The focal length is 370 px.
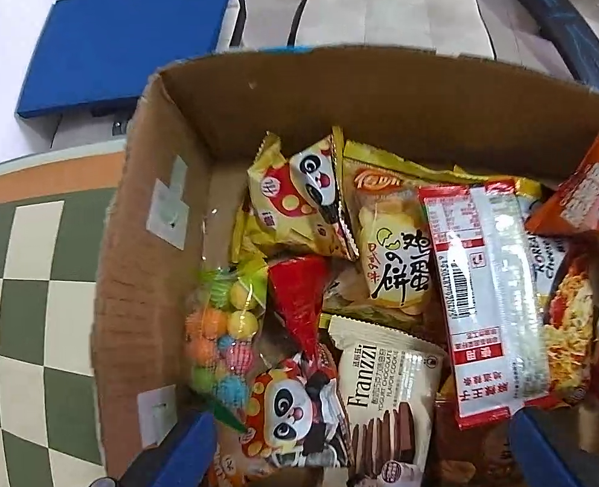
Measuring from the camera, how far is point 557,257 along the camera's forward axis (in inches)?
7.84

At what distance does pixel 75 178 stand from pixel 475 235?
1.099 ft

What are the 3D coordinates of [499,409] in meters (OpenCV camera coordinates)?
(0.106, 0.087, 0.166)

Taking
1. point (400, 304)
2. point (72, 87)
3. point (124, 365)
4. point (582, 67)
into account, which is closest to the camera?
point (124, 365)

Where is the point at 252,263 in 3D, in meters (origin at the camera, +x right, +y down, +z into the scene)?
(-0.026, 0.011, 0.208)

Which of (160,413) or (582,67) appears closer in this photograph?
(160,413)

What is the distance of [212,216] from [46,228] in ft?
0.597

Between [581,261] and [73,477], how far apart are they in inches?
17.29

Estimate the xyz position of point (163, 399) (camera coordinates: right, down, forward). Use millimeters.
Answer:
(-80, 85, 190)

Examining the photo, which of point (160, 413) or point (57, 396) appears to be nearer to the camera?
point (160, 413)

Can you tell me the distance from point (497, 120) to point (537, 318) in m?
0.123

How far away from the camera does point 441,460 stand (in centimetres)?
18.9

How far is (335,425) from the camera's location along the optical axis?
0.585 ft

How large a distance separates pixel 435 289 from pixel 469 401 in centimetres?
6.7

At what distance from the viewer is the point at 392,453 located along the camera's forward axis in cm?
18.8

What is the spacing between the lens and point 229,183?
272 millimetres

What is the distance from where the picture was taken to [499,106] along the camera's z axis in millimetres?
188

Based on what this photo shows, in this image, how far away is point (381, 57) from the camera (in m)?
0.170

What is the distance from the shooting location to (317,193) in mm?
210

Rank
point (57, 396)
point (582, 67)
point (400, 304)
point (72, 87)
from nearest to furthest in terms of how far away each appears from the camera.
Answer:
1. point (400, 304)
2. point (57, 396)
3. point (72, 87)
4. point (582, 67)

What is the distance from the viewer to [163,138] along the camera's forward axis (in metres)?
0.198

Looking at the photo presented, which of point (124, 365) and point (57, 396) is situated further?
point (57, 396)
